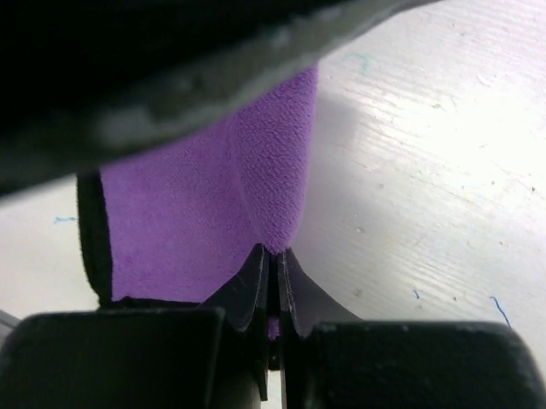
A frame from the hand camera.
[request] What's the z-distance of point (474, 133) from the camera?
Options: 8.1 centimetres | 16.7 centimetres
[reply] 16.7 centimetres
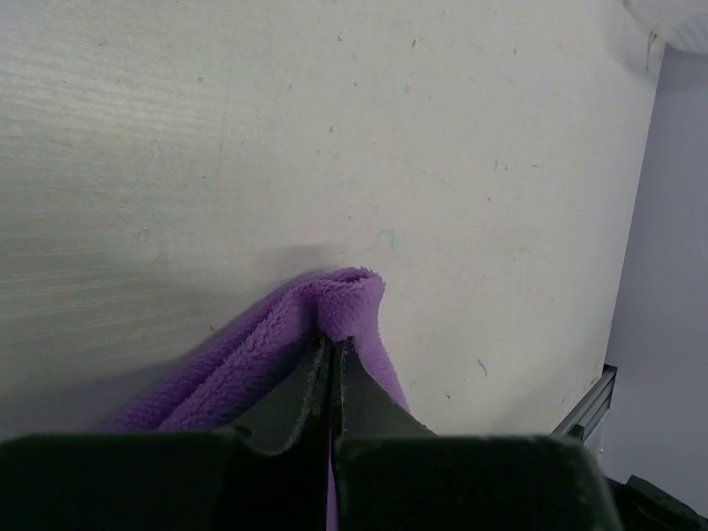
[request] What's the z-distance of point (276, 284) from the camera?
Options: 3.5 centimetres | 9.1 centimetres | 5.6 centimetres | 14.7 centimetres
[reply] 14.7 centimetres
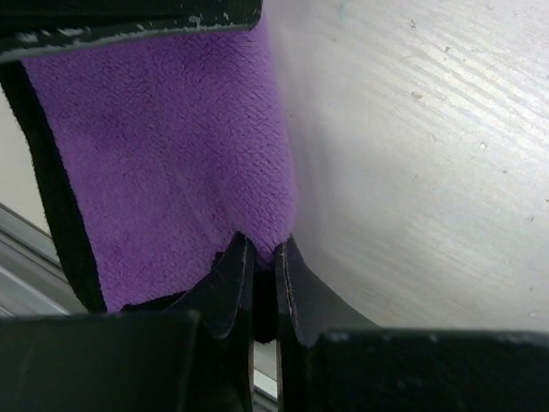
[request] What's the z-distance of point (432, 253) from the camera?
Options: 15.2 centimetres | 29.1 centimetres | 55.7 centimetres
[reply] 15.2 centimetres
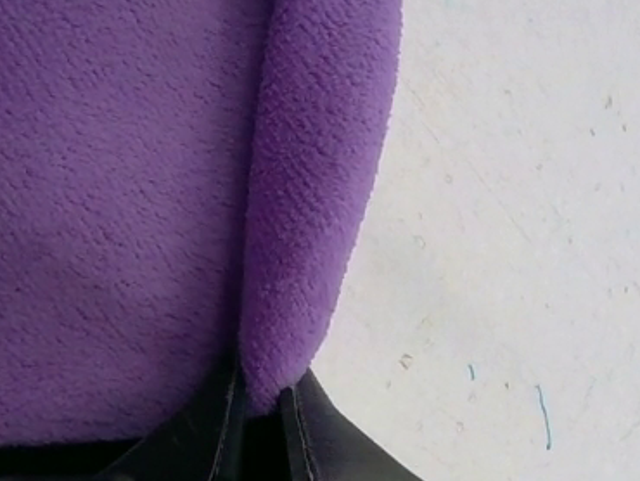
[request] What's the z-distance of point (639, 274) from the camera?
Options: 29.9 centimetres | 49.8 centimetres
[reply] 29.9 centimetres
